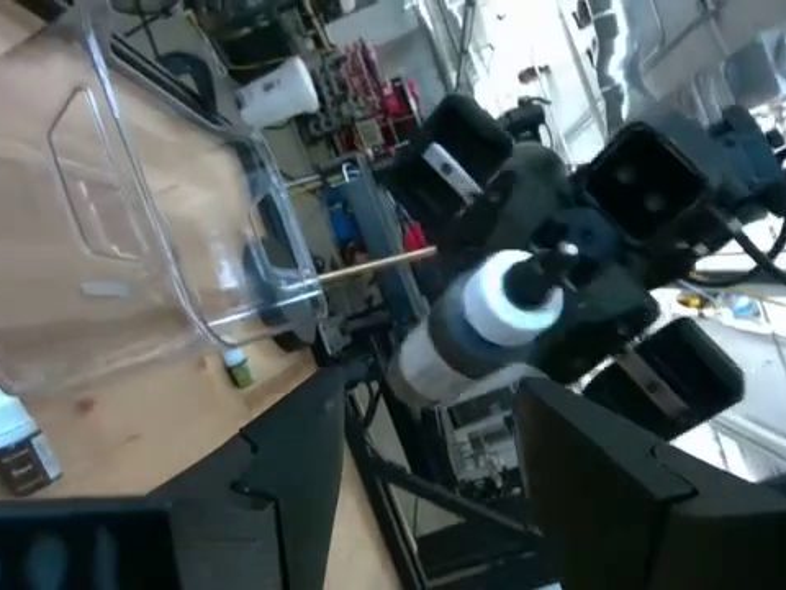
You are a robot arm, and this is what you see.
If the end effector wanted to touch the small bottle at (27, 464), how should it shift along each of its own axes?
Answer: left: 14.6 cm / down: 7.0 cm / forward: 6.8 cm
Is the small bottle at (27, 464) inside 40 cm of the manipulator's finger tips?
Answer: yes
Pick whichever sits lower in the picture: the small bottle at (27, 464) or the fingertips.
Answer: the small bottle at (27, 464)
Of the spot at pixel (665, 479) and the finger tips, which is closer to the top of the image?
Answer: the finger tips
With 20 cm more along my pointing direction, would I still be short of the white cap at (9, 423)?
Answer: no
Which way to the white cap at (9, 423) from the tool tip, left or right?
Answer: left
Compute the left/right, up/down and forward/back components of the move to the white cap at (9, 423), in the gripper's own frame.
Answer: left: 15.2 cm / down: 5.6 cm / forward: 7.3 cm
